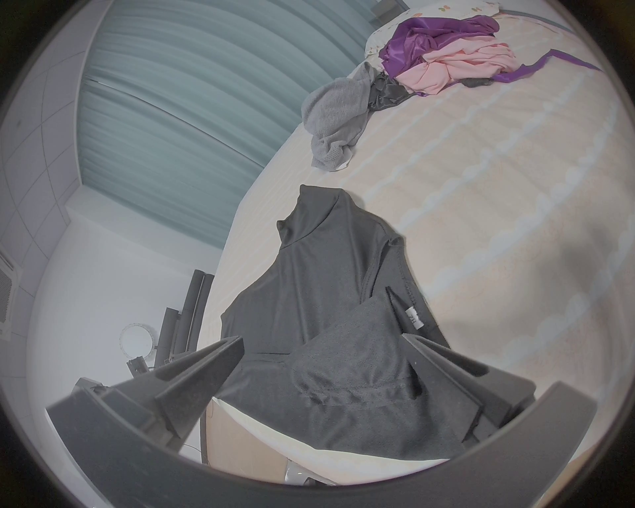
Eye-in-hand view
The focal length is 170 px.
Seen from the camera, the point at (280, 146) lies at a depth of 137.7 cm.
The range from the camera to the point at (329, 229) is 26.3 cm.
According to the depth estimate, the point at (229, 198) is 177.6 cm from the camera.
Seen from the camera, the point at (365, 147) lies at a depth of 28.6 cm.
